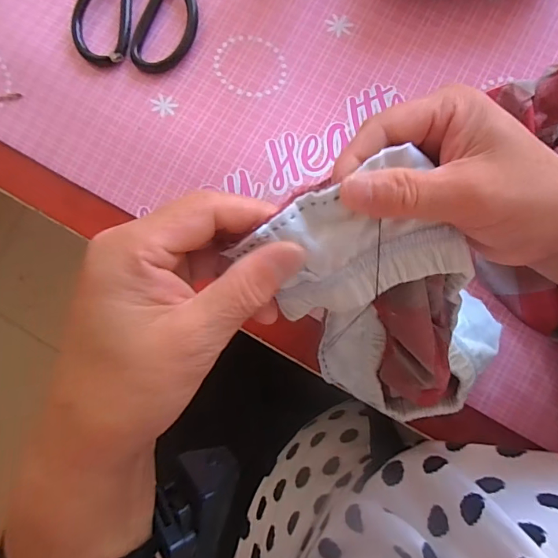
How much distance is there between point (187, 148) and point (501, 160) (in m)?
0.257

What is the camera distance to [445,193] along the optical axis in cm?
16.7

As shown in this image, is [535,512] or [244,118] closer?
[535,512]

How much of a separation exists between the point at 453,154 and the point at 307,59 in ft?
0.707

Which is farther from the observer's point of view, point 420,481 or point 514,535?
point 420,481

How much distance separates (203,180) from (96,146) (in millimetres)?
100

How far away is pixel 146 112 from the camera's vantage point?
14.11 inches

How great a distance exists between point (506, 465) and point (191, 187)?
29.3cm

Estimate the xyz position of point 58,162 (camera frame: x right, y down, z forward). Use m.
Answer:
(-0.187, -0.104, 0.376)

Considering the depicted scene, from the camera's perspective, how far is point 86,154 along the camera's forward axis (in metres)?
0.370

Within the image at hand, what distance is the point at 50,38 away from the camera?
0.376 m

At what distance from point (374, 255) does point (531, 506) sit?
0.166 m

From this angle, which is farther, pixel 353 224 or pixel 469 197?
pixel 353 224

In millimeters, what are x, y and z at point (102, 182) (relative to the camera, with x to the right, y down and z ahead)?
(-147, -85, 370)

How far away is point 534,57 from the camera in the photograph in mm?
311

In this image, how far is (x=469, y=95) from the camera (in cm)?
17.4

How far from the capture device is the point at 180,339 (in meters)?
0.176

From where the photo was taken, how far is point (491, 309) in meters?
0.316

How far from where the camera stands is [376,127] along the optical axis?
0.180 m

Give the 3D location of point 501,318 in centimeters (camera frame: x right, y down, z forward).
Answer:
(16.4, 2.6, 31.5)

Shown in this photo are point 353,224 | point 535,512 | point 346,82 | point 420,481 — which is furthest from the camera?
point 346,82

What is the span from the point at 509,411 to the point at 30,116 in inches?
17.92

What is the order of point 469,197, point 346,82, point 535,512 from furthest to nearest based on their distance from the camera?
point 346,82 > point 535,512 > point 469,197
